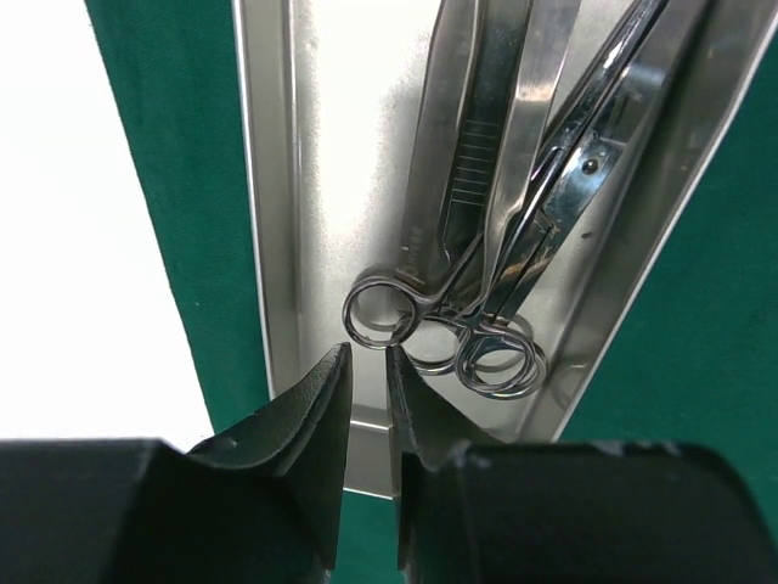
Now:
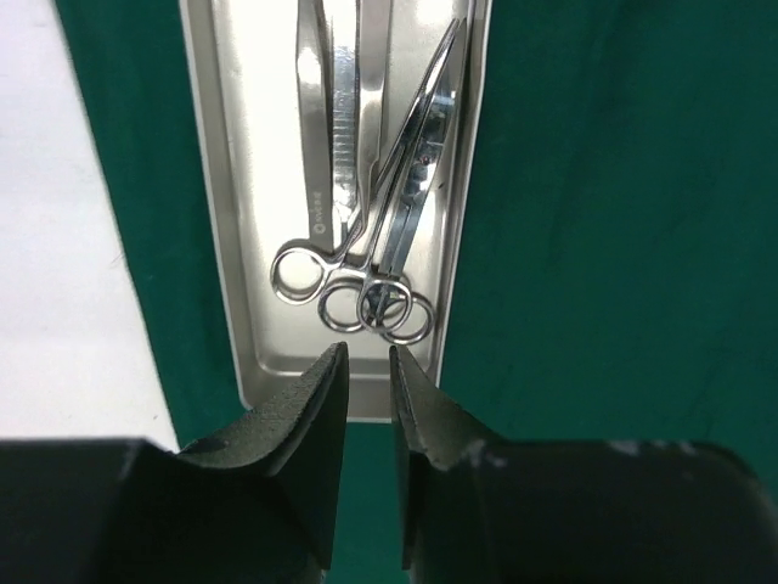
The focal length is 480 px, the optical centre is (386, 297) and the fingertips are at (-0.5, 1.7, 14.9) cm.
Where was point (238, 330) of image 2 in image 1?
[280, 368]
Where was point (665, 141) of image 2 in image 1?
out of view
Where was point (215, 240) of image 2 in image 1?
[257, 266]
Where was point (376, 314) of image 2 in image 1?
[469, 360]
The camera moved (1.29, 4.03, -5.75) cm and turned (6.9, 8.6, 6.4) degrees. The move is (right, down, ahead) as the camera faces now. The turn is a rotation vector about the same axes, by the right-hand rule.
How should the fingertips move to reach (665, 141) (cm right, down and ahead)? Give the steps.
Same point in image 1: out of view, so can't triangulate
Estimated depth ≈ 18.3 cm
Right of the camera ≈ 10.8 cm
Down from the camera ≈ -6.0 cm
From the fingertips = (right, down, depth) - fingertips = (10.8, -6.0, 18.3) - (-0.5, 1.7, 14.9) = (11.3, -7.7, 3.4) cm
Between the fingers? no
